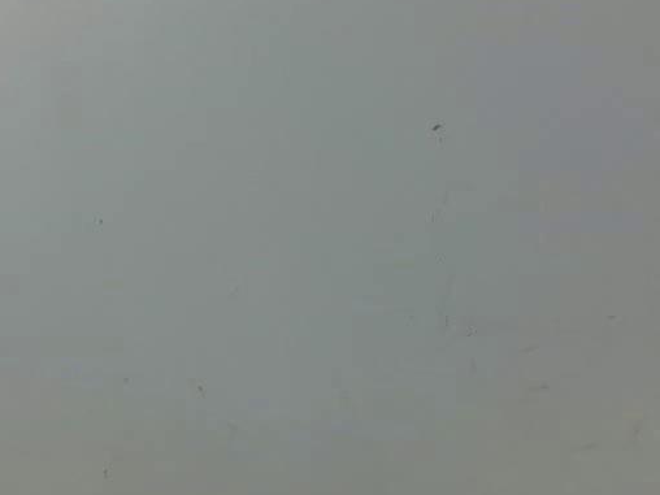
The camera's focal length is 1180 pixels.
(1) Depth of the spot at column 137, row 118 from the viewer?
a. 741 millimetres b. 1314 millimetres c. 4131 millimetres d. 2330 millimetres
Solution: a
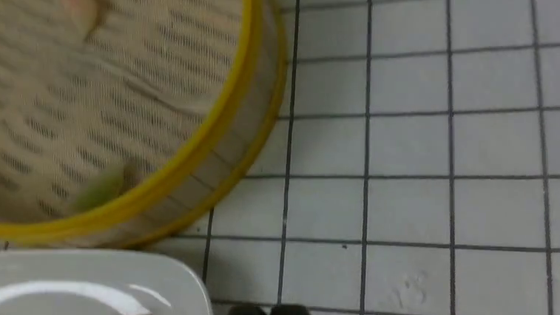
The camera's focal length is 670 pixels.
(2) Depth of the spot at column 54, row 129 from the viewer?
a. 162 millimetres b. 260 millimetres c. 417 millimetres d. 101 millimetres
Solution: c
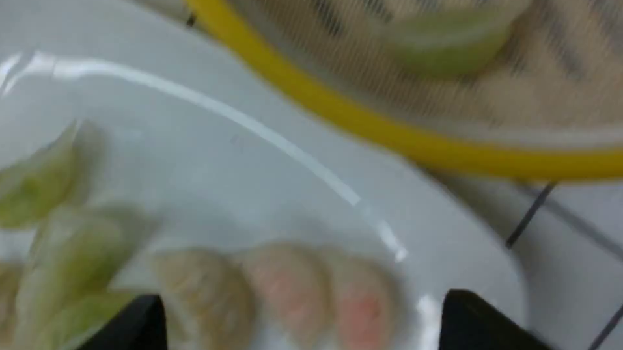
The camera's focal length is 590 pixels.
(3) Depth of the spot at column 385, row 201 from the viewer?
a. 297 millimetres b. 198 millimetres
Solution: b
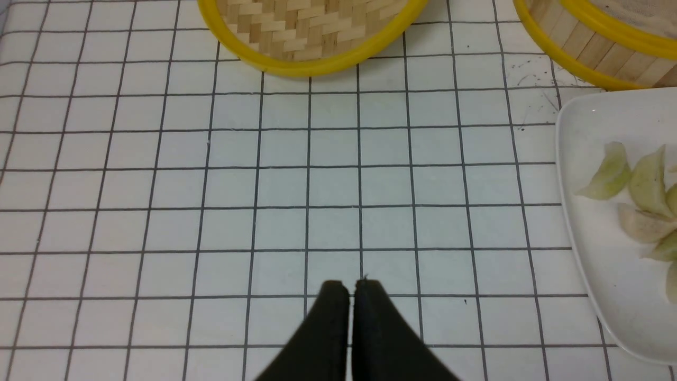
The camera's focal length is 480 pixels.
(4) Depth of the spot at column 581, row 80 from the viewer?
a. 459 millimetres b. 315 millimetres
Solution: a
